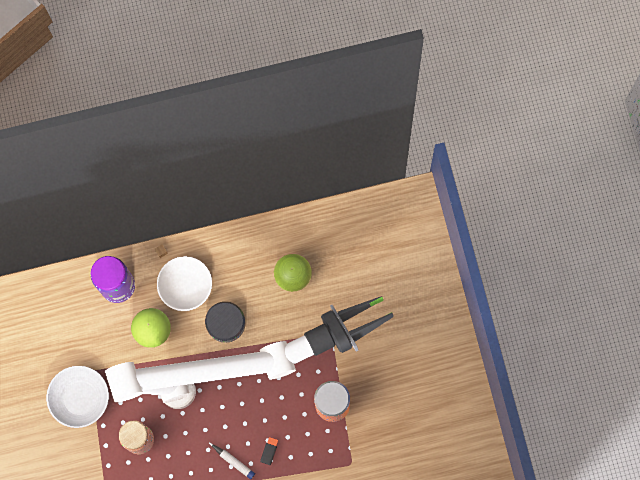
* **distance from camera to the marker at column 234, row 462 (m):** 3.4
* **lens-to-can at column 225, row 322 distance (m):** 3.5
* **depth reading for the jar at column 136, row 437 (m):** 3.3
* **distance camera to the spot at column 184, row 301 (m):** 3.5
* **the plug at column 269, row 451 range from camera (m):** 3.4
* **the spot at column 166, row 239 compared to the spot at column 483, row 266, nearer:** spot at column 166, row 239
